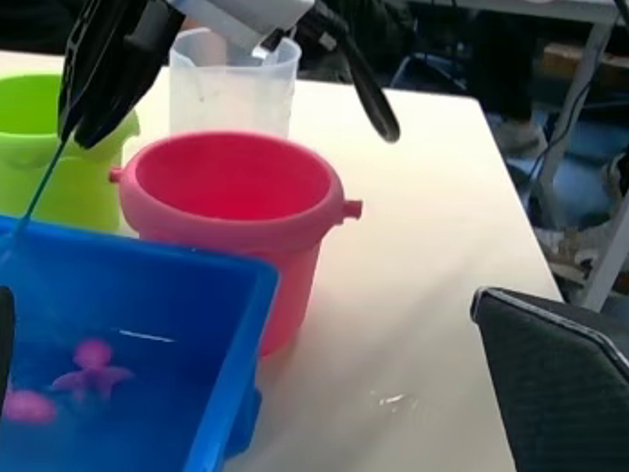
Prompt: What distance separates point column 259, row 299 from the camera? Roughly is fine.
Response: About 30cm.

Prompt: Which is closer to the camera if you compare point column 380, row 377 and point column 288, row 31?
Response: Point column 288, row 31.

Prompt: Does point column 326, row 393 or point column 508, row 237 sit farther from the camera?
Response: Point column 508, row 237.

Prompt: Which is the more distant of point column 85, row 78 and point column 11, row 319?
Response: Point column 85, row 78.

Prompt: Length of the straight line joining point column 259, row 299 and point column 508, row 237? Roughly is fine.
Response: About 30cm.

